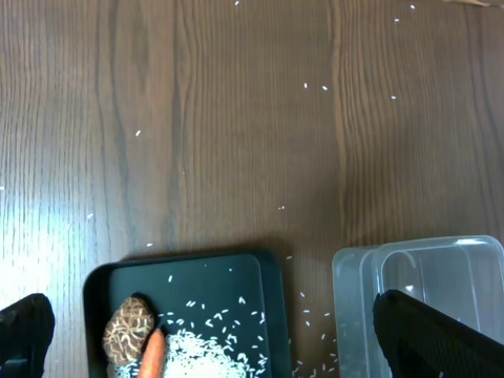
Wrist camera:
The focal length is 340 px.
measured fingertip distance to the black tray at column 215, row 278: 27.3 cm.
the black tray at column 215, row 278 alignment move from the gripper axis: Right by 0.1 cm and down by 17.1 cm.
